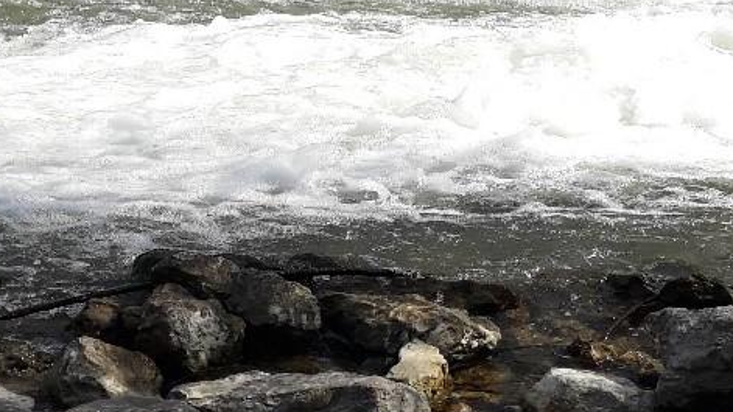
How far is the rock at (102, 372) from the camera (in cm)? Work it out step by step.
Edge pixels: (42, 389), (160, 374)
Physical size ≈ 32.4 cm
Apparent size = √((160 − 42)² + (389 − 374)²) = 119 px
Focal length ≈ 1380 px
Distance = focal length × physical size ÷ apparent size = 1380 × 32.4 ÷ 119 = 375.7 cm
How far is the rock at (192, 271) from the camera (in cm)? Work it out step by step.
Edge pixels: (134, 261), (233, 280)
Physical size ≈ 31.5 cm
Apparent size = √((233 − 134)² + (280 − 261)²) = 101 px
Distance = focal length × physical size ÷ apparent size = 1380 × 31.5 ÷ 101 = 430.4 cm
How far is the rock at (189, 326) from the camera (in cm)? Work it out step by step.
Edge pixels: (135, 333), (244, 333)
Physical size ≈ 32.3 cm
Apparent size = 244 − 135 = 109 px
Distance = focal length × physical size ÷ apparent size = 1380 × 32.3 ÷ 109 = 408.9 cm
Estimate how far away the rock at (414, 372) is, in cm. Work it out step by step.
Edge pixels: (397, 354), (449, 386)
Physical size ≈ 17.1 cm
Apparent size = √((449 − 397)² + (386 − 354)²) = 61 px
Distance = focal length × physical size ÷ apparent size = 1380 × 17.1 ÷ 61 = 386.9 cm
